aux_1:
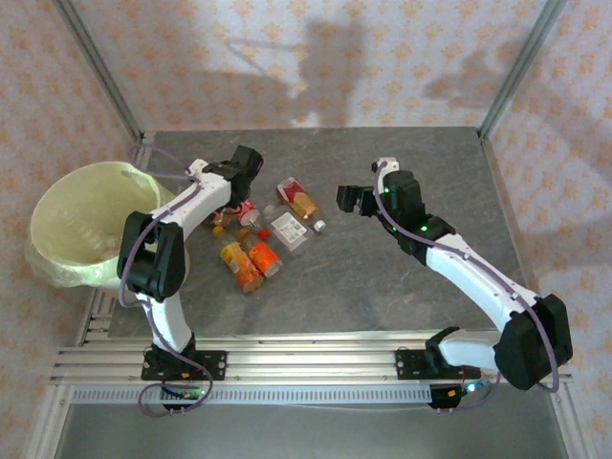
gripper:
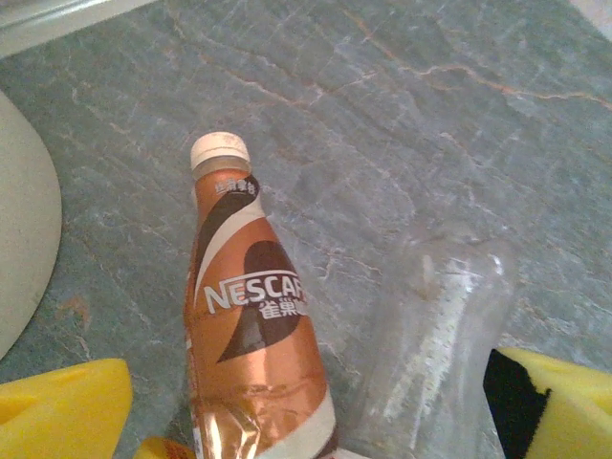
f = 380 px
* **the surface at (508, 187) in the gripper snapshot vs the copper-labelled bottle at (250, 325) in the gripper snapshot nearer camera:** the copper-labelled bottle at (250, 325) in the gripper snapshot
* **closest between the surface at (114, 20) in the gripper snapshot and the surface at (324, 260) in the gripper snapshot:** the surface at (324, 260) in the gripper snapshot
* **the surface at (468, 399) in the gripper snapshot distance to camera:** 20.5 cm
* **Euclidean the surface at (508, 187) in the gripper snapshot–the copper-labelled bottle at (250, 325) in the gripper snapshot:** 20.1 cm
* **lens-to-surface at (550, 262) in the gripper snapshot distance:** 23.6 cm
